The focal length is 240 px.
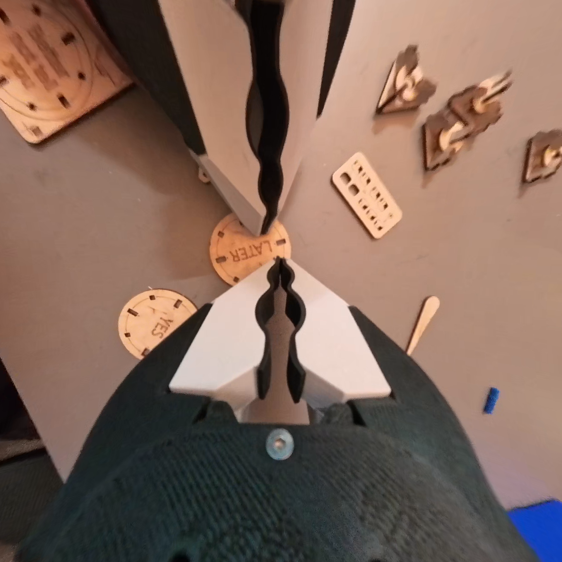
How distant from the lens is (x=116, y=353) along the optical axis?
15.8cm

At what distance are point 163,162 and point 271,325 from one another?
0.123 m

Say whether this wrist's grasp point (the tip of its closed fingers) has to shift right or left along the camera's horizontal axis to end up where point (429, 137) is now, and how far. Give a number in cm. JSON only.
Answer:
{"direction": "right", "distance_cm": 9.6}

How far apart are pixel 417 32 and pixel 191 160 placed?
0.157m

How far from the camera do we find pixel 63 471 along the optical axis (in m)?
0.170

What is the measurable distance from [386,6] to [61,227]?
0.755ft

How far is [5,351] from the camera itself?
0.489 feet

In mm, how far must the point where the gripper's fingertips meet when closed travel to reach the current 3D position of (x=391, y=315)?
97

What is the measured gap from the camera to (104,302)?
151 millimetres

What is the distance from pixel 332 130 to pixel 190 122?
103 mm

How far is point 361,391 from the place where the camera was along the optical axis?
6.4 cm

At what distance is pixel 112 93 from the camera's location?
12.7cm

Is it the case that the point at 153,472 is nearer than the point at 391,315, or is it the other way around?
the point at 153,472

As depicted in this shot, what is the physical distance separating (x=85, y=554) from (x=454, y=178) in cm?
22.9

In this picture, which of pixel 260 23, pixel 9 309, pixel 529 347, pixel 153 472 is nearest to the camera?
pixel 153 472

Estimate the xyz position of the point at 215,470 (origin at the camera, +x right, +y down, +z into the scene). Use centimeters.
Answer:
(-1.3, 3.7, 4.6)

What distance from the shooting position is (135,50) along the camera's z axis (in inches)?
2.39

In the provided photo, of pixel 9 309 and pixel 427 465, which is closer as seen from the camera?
pixel 427 465

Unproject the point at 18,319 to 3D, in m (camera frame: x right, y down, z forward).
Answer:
(-0.163, 0.024, 0.146)

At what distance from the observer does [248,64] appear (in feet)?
0.257

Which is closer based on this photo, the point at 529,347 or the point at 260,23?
the point at 260,23

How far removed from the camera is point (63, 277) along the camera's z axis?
0.476ft

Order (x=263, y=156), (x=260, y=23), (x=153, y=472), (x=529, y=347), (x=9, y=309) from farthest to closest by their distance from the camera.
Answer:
(x=529, y=347)
(x=9, y=309)
(x=263, y=156)
(x=260, y=23)
(x=153, y=472)

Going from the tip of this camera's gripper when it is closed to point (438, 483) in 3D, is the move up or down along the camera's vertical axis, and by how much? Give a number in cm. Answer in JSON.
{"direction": "down", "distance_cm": 5.2}

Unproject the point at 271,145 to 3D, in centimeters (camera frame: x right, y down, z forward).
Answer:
(-0.4, -6.3, 10.9)

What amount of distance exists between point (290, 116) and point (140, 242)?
4.43 inches

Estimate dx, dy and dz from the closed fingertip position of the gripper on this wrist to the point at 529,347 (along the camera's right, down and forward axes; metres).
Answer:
(0.213, 0.072, 0.050)
